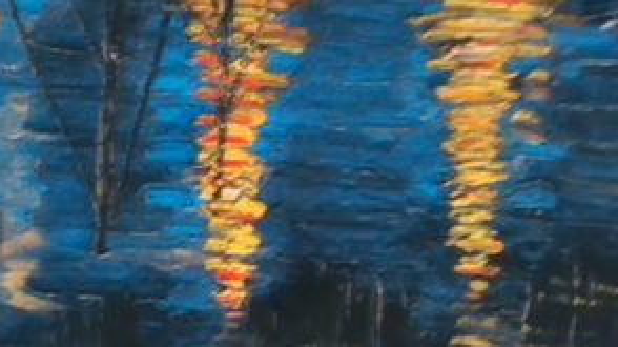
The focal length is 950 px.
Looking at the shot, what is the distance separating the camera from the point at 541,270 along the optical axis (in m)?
0.440

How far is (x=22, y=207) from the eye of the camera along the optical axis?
433 millimetres

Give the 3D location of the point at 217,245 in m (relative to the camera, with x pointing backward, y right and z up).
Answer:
(-0.436, -0.042, -0.033)

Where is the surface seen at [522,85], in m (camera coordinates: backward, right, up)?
(-0.430, 0.095, 0.039)

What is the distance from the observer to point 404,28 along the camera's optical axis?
0.426m

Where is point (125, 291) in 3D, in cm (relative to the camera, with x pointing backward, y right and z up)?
(-43.6, -8.5, -5.5)

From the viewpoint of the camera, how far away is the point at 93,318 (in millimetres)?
438

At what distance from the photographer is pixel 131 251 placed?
1.425 feet

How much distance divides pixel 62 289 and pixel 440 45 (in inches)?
8.10

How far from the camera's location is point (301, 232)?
435 millimetres

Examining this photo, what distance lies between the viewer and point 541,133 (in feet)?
1.419

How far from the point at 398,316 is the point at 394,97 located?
0.332 feet

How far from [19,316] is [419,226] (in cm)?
19.1

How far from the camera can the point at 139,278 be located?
0.435 metres

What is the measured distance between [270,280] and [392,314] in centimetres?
5.9

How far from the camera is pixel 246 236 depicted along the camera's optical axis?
1.430ft

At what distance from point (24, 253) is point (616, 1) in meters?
0.290

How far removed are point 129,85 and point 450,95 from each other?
0.145 m
